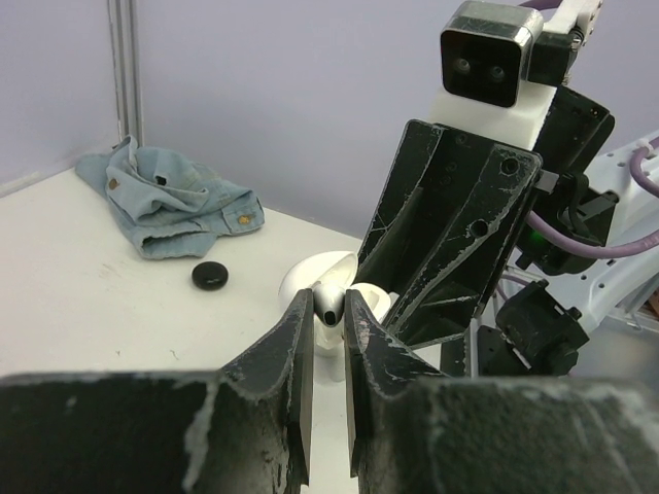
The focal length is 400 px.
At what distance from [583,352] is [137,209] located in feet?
2.34

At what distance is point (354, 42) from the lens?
2.098ft

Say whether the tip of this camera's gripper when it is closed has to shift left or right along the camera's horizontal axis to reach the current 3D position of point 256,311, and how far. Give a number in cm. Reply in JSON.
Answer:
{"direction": "left", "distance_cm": 10.3}

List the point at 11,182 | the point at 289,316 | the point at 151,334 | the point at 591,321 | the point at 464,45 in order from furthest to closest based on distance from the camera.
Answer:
the point at 11,182 → the point at 151,334 → the point at 591,321 → the point at 464,45 → the point at 289,316

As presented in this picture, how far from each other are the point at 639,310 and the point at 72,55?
108.6 cm

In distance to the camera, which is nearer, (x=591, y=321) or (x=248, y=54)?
(x=591, y=321)

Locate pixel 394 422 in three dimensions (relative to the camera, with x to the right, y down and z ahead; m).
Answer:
(0.007, 0.020, 0.045)

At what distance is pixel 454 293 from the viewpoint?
0.21 meters

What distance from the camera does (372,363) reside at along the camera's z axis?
3.19 inches

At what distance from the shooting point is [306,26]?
645mm

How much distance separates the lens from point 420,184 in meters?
0.21

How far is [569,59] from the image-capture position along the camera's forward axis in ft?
0.59

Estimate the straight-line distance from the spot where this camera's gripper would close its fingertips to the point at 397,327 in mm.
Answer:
41

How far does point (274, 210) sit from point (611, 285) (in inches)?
23.95

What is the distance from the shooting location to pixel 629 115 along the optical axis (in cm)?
59.5

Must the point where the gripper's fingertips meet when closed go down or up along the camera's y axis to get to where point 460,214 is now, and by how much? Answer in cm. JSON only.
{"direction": "up", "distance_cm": 3.4}

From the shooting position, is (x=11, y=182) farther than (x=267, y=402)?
Yes

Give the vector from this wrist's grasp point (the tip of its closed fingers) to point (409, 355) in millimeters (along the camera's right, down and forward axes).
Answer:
(18, 5, -62)

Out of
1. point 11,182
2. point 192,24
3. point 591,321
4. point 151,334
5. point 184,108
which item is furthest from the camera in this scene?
point 184,108

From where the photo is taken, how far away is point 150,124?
816 millimetres

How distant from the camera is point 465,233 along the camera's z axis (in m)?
0.18

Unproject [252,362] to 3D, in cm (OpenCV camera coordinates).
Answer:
(-1.7, 2.4, 8.3)

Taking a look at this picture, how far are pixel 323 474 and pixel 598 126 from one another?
37.1 centimetres

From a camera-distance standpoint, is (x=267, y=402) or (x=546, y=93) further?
(x=546, y=93)

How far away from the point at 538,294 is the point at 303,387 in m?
0.43

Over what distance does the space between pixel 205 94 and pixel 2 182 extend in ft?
1.17

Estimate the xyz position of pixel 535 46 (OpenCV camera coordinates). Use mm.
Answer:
(91, -91, 181)
